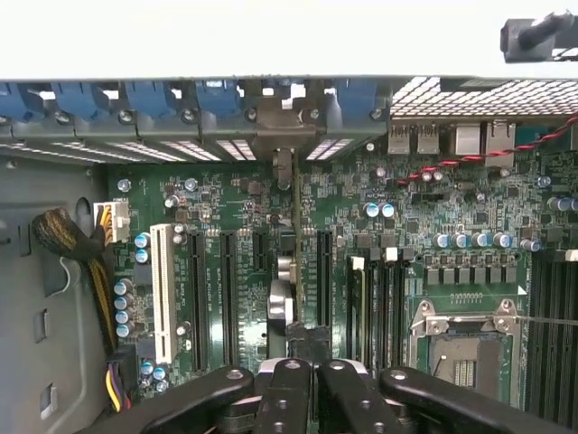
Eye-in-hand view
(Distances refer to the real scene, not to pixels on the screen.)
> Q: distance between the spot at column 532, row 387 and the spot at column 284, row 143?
They're about 24.6 cm apart.
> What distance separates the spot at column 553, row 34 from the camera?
That's 7.4 cm.
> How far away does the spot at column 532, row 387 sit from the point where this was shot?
Maybe 24.1 cm.
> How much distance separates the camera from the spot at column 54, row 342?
It's about 18.0 cm away.
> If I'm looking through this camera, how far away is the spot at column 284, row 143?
Roughly 13.4 cm.
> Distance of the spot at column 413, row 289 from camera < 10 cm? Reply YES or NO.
NO
